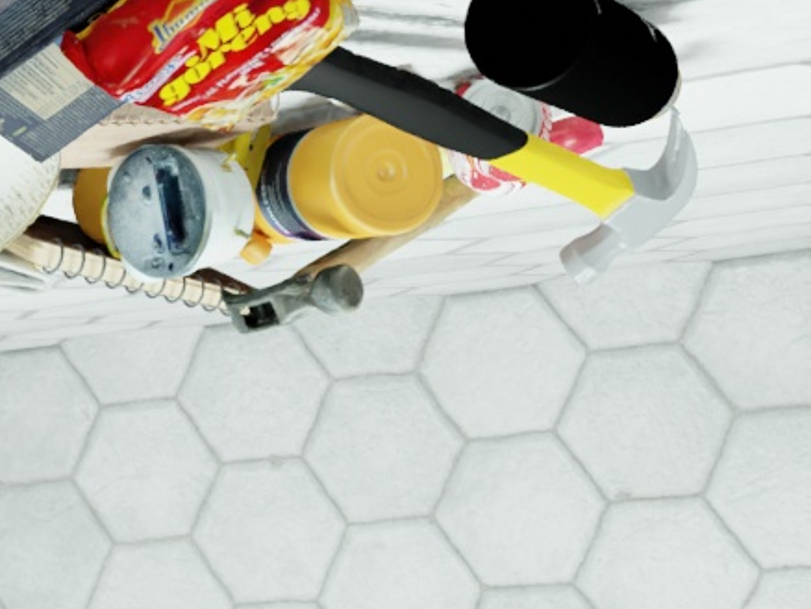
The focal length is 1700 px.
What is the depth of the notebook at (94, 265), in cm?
123.9
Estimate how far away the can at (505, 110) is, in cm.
106.2
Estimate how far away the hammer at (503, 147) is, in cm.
96.7
